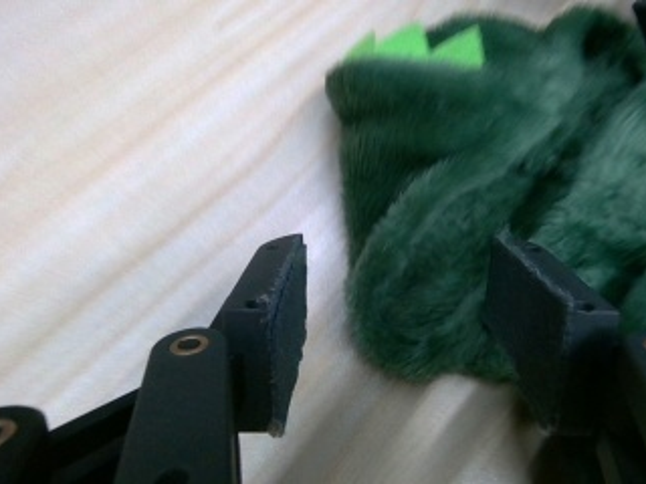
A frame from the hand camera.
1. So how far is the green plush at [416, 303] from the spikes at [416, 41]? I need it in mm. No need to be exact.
79 millimetres.
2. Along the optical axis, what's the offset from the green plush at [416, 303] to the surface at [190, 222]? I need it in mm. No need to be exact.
25 millimetres.
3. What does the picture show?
A black two-fingered gripper is open over a dark green fuzzy item with bright green points, lying on a pale wood-grain surface.
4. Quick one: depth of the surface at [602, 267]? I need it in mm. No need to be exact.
92 millimetres.
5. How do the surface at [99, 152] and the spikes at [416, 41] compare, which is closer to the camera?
The spikes at [416, 41].
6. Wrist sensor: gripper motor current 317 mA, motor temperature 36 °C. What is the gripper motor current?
The gripper motor current is 317 mA.
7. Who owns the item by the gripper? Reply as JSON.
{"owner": null, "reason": "can't tell from the photo"}
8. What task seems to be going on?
The gripper seems to be reaching to grasp a fuzzy green plush item.
